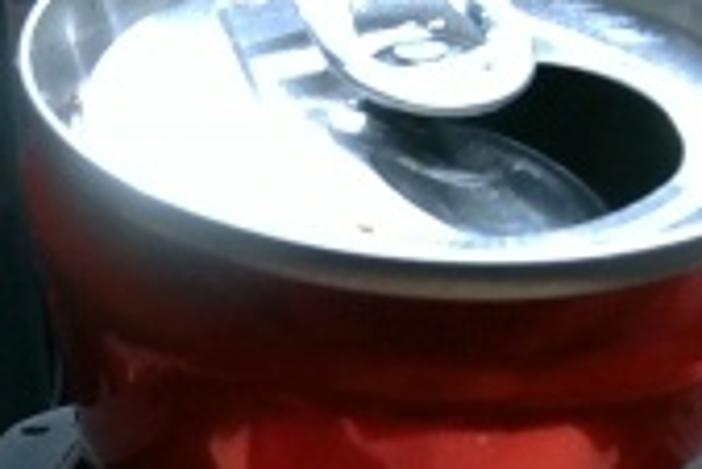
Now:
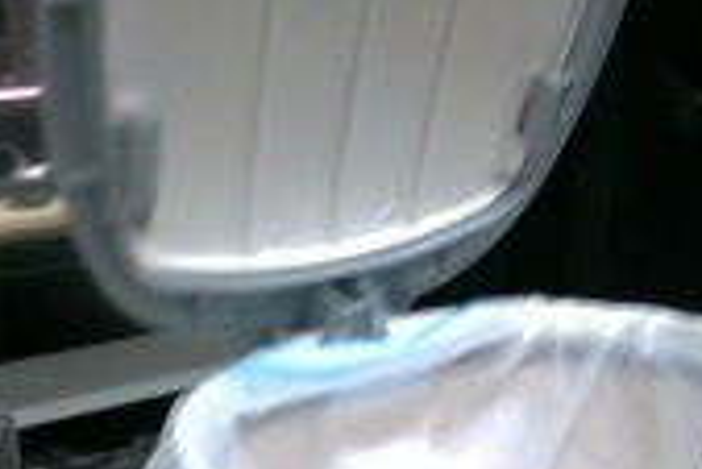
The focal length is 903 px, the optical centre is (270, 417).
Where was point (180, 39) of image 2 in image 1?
out of view
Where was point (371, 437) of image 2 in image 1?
hidden
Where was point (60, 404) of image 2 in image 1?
hidden
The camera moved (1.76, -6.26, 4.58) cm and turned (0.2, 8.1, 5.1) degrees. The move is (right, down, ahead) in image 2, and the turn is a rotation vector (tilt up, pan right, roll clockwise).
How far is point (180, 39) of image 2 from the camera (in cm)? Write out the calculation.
Same point in image 1: out of view, so can't triangulate
Depth by eye: about 21.6 cm
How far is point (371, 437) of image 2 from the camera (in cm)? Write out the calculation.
Same point in image 1: hidden, so can't triangulate
Depth by eye: about 28.7 cm
